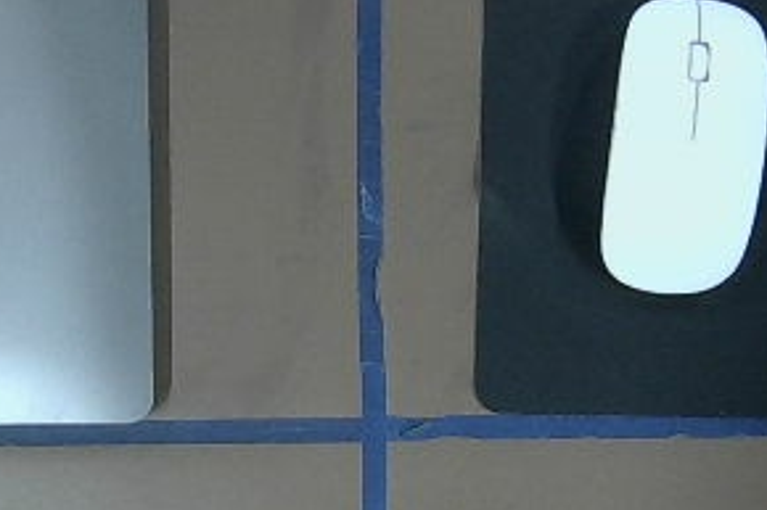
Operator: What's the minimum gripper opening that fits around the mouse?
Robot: 59 mm.
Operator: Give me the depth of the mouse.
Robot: 466 mm.
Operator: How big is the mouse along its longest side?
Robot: 111 mm.
